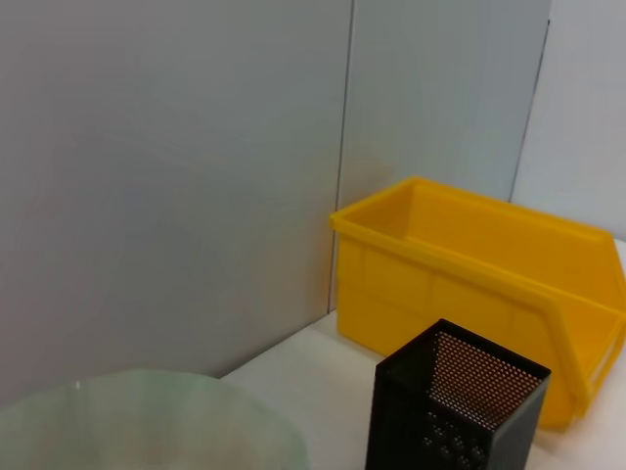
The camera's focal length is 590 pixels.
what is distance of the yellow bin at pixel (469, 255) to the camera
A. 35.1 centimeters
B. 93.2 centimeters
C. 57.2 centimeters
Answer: C. 57.2 centimeters
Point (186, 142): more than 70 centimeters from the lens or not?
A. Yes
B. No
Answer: B. No
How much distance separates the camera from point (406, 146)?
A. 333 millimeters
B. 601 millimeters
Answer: B. 601 millimeters
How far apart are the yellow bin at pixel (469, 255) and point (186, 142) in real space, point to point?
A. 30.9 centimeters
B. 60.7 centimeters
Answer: A. 30.9 centimeters
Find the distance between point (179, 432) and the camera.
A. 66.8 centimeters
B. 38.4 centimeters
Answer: B. 38.4 centimeters
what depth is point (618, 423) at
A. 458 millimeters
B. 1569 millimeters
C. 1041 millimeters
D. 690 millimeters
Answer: A. 458 millimeters
